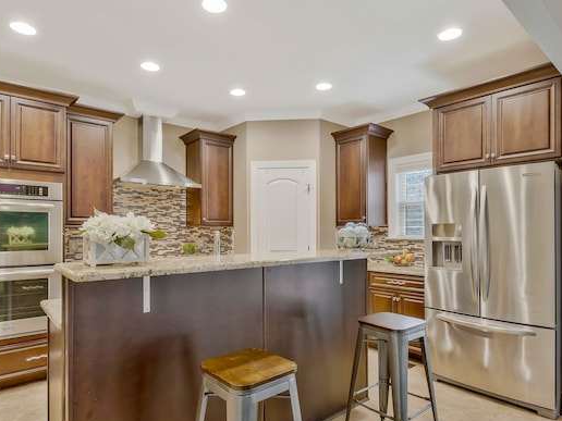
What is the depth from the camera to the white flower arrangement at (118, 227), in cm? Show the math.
Edge pixels: (85, 220), (165, 238)
True span across the view ≈ 36.9 cm
Span in pixels = sqrt((165 - 85)^2 + (238 - 220)^2) = 82 px
Focal length ≈ 360 px
Depth = focal length * true span / span in pixels = 360 * 36.9 / 82 = 162.0 cm
